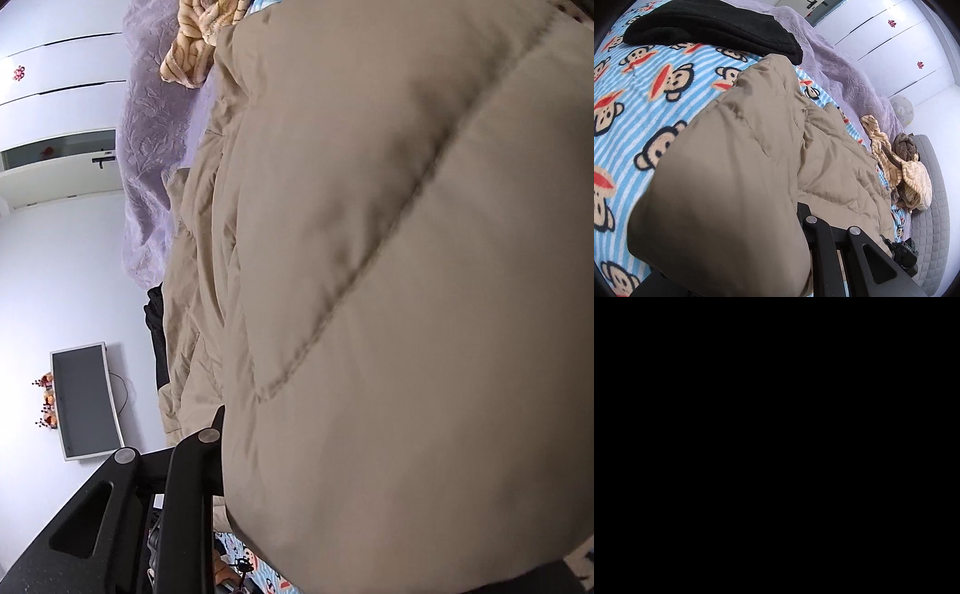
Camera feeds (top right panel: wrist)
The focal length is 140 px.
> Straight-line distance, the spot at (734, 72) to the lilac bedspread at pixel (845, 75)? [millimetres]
approx 504 millimetres
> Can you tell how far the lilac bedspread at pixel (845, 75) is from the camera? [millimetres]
About 485 millimetres.
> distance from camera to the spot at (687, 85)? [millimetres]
About 148 millimetres from the camera.
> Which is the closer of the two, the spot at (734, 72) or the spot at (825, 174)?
The spot at (825, 174) is the nearer one.
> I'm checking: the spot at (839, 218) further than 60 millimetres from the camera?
yes
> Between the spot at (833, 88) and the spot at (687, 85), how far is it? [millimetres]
My estimate is 516 millimetres.
